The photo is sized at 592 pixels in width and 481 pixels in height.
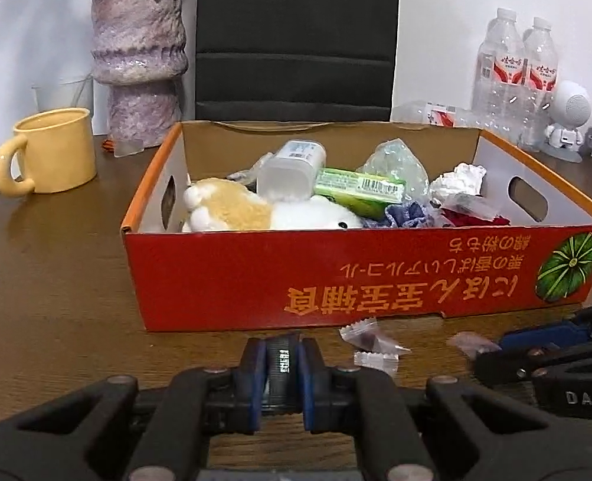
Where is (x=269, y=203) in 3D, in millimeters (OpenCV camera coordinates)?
(-18, -24, 294)

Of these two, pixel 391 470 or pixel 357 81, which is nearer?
pixel 391 470

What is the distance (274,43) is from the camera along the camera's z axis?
51.1 centimetres

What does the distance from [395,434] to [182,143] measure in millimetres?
383

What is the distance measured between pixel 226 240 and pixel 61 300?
0.479 feet

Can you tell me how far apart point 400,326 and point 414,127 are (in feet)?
0.824

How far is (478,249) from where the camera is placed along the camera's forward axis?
24.8 centimetres

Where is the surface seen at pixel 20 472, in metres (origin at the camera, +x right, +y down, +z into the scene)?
(-0.042, 0.036, 0.051)

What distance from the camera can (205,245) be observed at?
0.740 ft

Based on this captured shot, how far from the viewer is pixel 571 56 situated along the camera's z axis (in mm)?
623

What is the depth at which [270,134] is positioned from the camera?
43.0cm

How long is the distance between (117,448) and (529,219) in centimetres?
38.9

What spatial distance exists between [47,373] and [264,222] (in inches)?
6.44

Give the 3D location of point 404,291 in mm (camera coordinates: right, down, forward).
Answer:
(65, 30, 258)

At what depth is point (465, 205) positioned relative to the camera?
1.125 ft

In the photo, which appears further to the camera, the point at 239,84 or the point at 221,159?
the point at 239,84

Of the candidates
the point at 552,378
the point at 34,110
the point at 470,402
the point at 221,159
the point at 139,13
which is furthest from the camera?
the point at 34,110

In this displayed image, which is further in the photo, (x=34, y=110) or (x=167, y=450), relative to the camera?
(x=34, y=110)

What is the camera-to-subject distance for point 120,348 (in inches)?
9.57

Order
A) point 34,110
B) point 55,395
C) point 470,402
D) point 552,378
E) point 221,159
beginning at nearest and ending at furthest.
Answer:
point 470,402
point 552,378
point 55,395
point 221,159
point 34,110

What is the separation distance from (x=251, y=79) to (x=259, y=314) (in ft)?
1.210

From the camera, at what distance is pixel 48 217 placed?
38.8 cm

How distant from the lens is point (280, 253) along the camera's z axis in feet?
0.764
